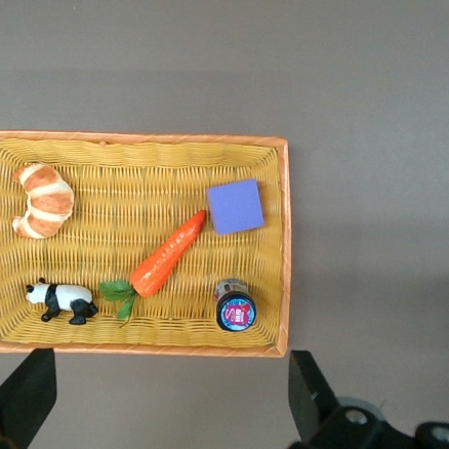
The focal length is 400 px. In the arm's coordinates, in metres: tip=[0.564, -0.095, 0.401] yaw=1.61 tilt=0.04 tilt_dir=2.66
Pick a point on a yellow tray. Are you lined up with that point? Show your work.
Yellow tray: pixel (137, 184)
Going straight down, the gripper lands at: (184, 253)
Offset right in the picture ≈ -0.063 m
Offset up in the picture ≈ 0.098 m
Picture right, in the arm's axes = (cos(yaw), sin(yaw)) = (cos(1.61), sin(1.61)) = (-0.039, 0.999)
Picture up, in the arm's axes = (-sin(yaw), cos(yaw)) = (-0.999, -0.039)
Move = offset right * picture right + offset up * picture up = -0.063 * (-0.039, 0.999) + 0.098 * (-0.999, -0.039) = (-0.095, -0.067) m
Target = tip + move = (0.564, -0.095) + (-0.095, -0.067) = (0.469, -0.162) m
Distance to move = sqrt((-0.095)^2 + (-0.067)^2) = 0.116 m
Lined up (within 0.02 m)? 0.116 >= 0.02, so no
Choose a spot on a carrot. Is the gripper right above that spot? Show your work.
Carrot: pixel (154, 271)
Going straight down, the gripper lands at: (184, 253)
Offset right in the picture ≈ -0.040 m
Offset up in the picture ≈ -0.019 m
Picture right, in the arm's axes = (cos(yaw), sin(yaw)) = (cos(1.61), sin(1.61)) = (-0.039, 0.999)
Picture up, in the arm's axes = (-sin(yaw), cos(yaw)) = (-0.999, -0.039)
Move = offset right * picture right + offset up * picture up = -0.040 * (-0.039, 0.999) + (-0.019) * (-0.999, -0.039) = (0.021, -0.039) m
Target = tip + move = (0.564, -0.095) + (0.021, -0.039) = (0.585, -0.134) m
Distance to move = sqrt(0.021^2 + (-0.039)^2) = 0.044 m
Lined up (within 0.02 m)? 0.044 >= 0.02, so no
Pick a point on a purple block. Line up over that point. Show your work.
Purple block: pixel (236, 206)
Going straight down, the gripper lands at: (184, 253)
Offset right in the picture ≈ 0.067 m
Offset up in the picture ≈ 0.065 m
Picture right, in the arm's axes = (cos(yaw), sin(yaw)) = (cos(1.61), sin(1.61)) = (-0.039, 0.999)
Picture up, in the arm's axes = (-sin(yaw), cos(yaw)) = (-0.999, -0.039)
Move = offset right * picture right + offset up * picture up = 0.067 * (-0.039, 0.999) + 0.065 * (-0.999, -0.039) = (-0.068, 0.064) m
Target = tip + move = (0.564, -0.095) + (-0.068, 0.064) = (0.496, -0.031) m
Distance to move = sqrt((-0.068)^2 + 0.064^2) = 0.093 m
Lined up before the move (within 0.02 m)? 0.093 >= 0.02, so no
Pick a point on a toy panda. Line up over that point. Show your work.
Toy panda: pixel (60, 296)
Going straight down, the gripper lands at: (184, 253)
Offset right in the picture ≈ -0.167 m
Offset up in the picture ≈ -0.052 m
Picture right, in the arm's axes = (cos(yaw), sin(yaw)) = (cos(1.61), sin(1.61)) = (-0.039, 0.999)
Picture up, in the arm's axes = (-sin(yaw), cos(yaw)) = (-0.999, -0.039)
Move = offset right * picture right + offset up * picture up = -0.167 * (-0.039, 0.999) + (-0.052) * (-0.999, -0.039) = (0.058, -0.165) m
Target = tip + move = (0.564, -0.095) + (0.058, -0.165) = (0.622, -0.260) m
Distance to move = sqrt(0.058^2 + (-0.165)^2) = 0.175 m
Lined up before the move (within 0.02 m)? 0.175 >= 0.02, so no
